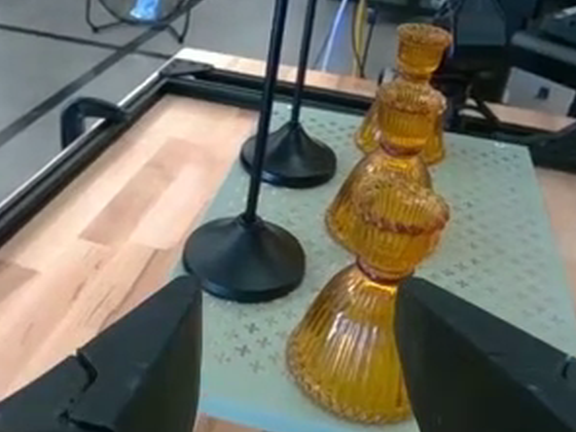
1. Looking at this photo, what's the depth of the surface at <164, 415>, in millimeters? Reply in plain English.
The z-distance from the camera to the surface at <164, 415> is 77 mm.
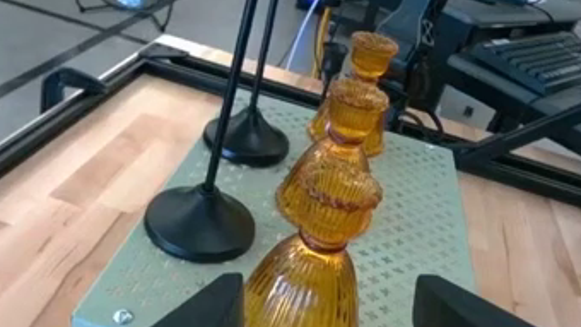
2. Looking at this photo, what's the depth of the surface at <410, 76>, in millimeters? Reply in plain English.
The z-distance from the camera to the surface at <410, 76> is 740 mm.
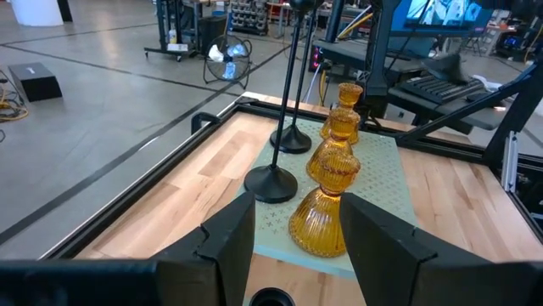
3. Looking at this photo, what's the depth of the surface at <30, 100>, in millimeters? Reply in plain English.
The z-distance from the camera to the surface at <30, 100> is 2263 mm.
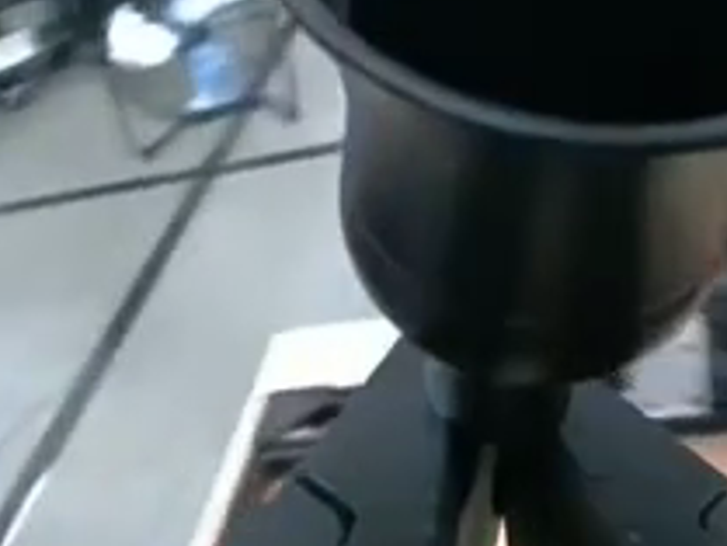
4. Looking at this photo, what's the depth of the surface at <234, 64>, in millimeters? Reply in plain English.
The z-distance from the camera to the surface at <234, 64> is 3345 mm.
